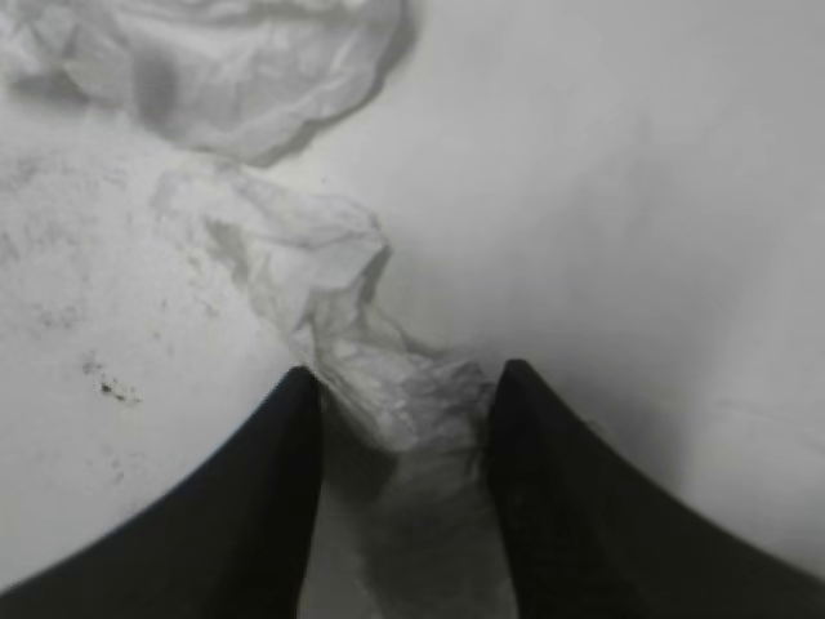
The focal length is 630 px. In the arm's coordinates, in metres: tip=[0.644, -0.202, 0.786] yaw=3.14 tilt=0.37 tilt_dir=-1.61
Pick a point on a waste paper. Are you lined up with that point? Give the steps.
Waste paper: pixel (387, 387)
Going straight down, the gripper lands at: (409, 418)
Offset right in the picture: about -0.004 m
Offset up in the picture: about 0.007 m
Picture right, in the arm's axes = (cos(yaw), sin(yaw)) = (cos(3.14), sin(3.14)) = (-1.000, 0.002)
Picture up, in the arm's axes = (-sin(yaw), cos(yaw)) = (-0.002, -1.000)
Move = offset right * picture right + offset up * picture up = -0.004 * (-1.000, 0.002) + 0.007 * (-0.002, -1.000) = (0.004, -0.007) m
Target = tip + move = (0.644, -0.202) + (0.004, -0.007) = (0.648, -0.209) m
Distance to move = sqrt(0.004^2 + (-0.007)^2) = 0.008 m
Lined up (within 0.02 m)? 0.008 < 0.02, so yes
